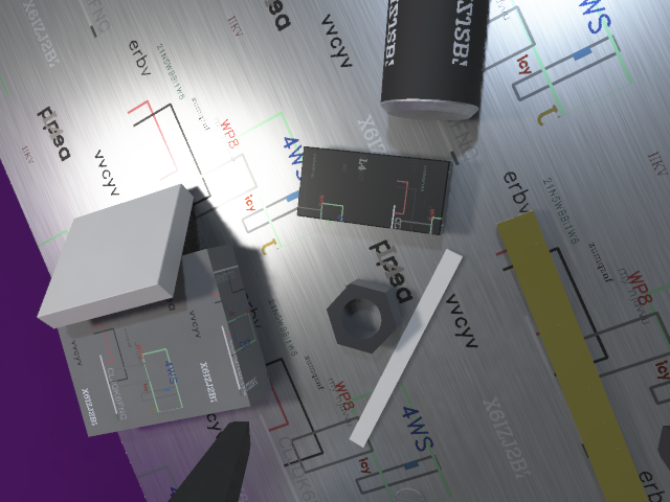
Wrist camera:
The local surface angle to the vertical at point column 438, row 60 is 76 deg.
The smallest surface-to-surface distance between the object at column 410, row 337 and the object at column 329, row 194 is 1 cm.
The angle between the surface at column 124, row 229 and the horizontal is 43 deg.
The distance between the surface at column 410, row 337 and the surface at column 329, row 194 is 10 cm.
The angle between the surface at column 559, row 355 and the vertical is 90 deg.
